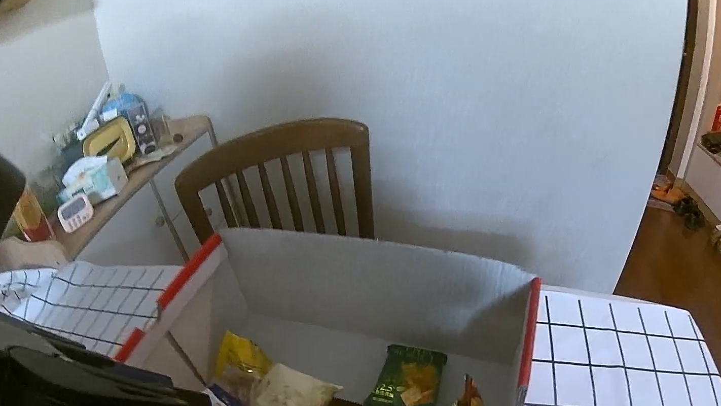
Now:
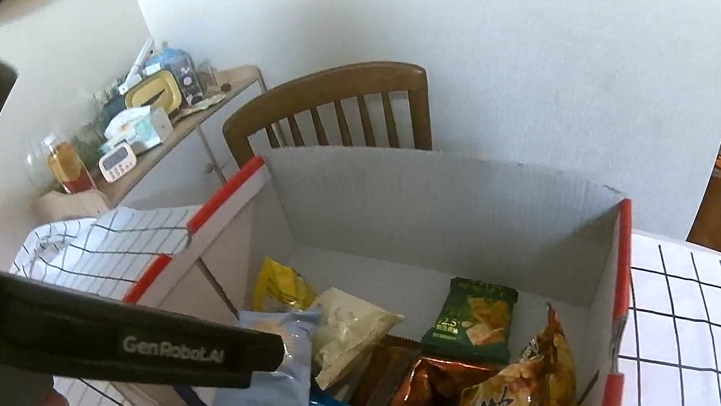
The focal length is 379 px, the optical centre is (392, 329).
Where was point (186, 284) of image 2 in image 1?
[159, 355]
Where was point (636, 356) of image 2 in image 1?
[554, 404]
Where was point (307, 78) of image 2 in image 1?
[256, 134]
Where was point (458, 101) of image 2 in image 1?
[398, 153]
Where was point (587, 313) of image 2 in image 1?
[509, 369]
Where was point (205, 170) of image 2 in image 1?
[156, 222]
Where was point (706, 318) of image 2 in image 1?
[622, 363]
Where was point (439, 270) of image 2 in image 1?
[378, 337]
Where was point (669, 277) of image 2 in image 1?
[587, 329]
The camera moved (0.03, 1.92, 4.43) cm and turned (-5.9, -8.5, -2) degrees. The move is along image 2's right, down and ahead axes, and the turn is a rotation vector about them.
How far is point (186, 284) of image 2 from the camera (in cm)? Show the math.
Same point in image 1: (159, 355)
Lens distortion: too large to triangulate
Depth by eye ≈ 24.3 cm
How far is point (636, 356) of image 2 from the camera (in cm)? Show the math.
Same point in image 1: (554, 404)
Lens distortion: too large to triangulate
Depth by eye ≈ 23.4 cm
